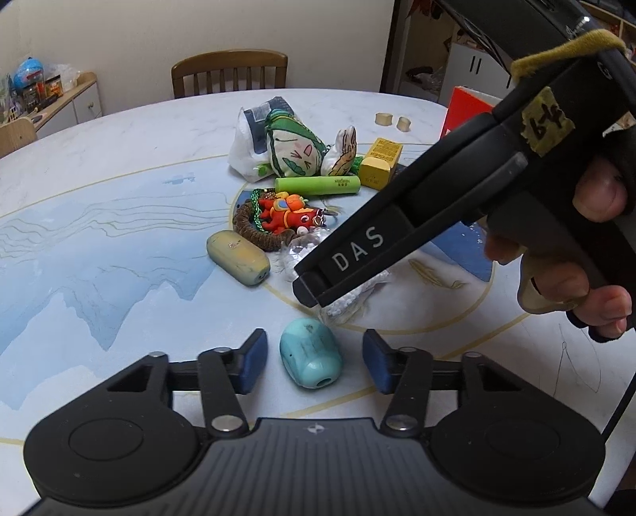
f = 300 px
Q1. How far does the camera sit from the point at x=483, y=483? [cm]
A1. I'd say 3.6 centimetres.

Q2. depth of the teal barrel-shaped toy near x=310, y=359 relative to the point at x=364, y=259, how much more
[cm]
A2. Around 5.4 centimetres, I think.

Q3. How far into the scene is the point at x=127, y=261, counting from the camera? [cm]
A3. Close to 20.2 centimetres.

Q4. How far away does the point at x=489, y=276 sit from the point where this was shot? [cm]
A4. 22.5 centimetres from the camera.

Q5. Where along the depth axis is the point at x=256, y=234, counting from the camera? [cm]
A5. It's roughly 21.7 centimetres from the lens.

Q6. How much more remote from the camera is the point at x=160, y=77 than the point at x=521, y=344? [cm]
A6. The gap is 71.8 centimetres.

